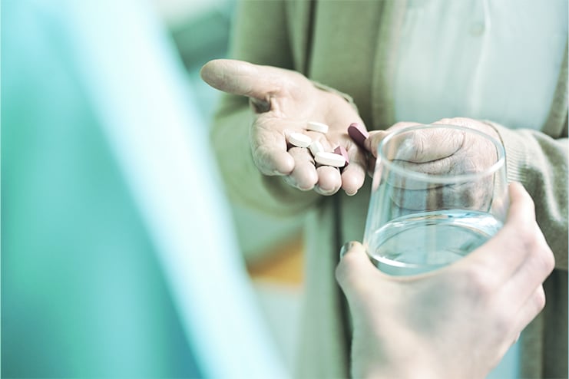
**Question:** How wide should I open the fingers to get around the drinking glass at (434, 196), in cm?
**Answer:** 8.7 cm.

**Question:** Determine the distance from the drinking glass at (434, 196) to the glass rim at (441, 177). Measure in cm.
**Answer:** 2.3 cm.

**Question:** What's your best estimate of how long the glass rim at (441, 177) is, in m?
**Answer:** 0.078 m.

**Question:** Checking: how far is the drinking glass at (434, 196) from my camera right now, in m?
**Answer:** 0.537 m.

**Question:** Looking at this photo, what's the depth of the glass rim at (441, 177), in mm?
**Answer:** 555 mm.

